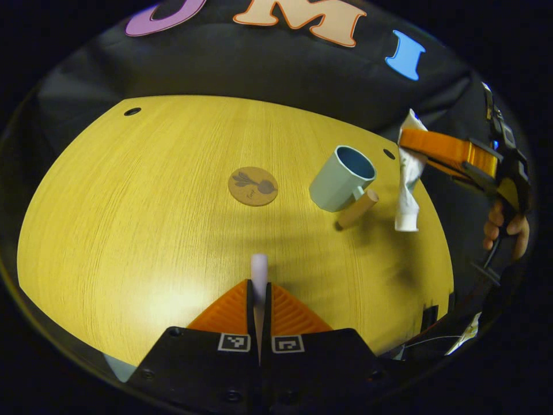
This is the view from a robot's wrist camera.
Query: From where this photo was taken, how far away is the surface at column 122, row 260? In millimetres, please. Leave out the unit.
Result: 144
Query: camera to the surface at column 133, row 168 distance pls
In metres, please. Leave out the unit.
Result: 0.209
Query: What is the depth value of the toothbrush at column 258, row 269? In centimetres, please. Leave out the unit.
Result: 13.5
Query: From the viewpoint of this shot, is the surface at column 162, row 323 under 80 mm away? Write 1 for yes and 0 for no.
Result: 0
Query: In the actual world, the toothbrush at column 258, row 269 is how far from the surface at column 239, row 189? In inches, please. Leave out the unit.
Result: 5.5
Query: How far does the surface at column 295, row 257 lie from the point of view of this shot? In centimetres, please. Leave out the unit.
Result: 21.6
